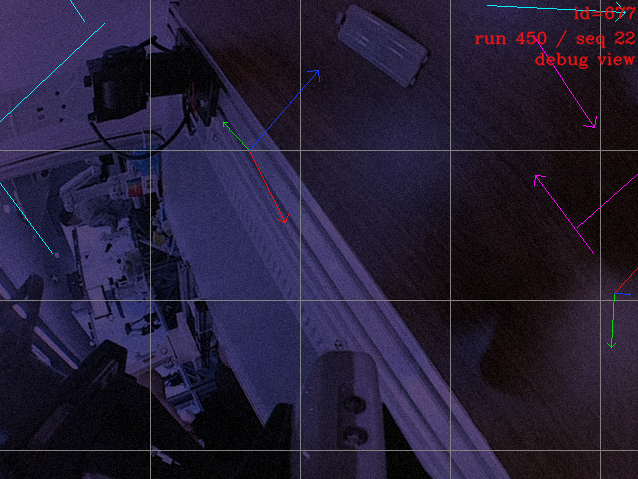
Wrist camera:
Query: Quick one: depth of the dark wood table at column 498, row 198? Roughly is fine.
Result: 13 centimetres.
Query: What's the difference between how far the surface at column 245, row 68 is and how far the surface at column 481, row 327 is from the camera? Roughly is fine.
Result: 13 centimetres.
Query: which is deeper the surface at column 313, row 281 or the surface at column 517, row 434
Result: The surface at column 313, row 281.
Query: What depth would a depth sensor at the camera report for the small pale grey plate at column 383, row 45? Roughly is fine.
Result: 15 centimetres.
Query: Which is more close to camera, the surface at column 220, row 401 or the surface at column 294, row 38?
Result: The surface at column 294, row 38.
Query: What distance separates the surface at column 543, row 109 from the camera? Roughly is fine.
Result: 11 centimetres.
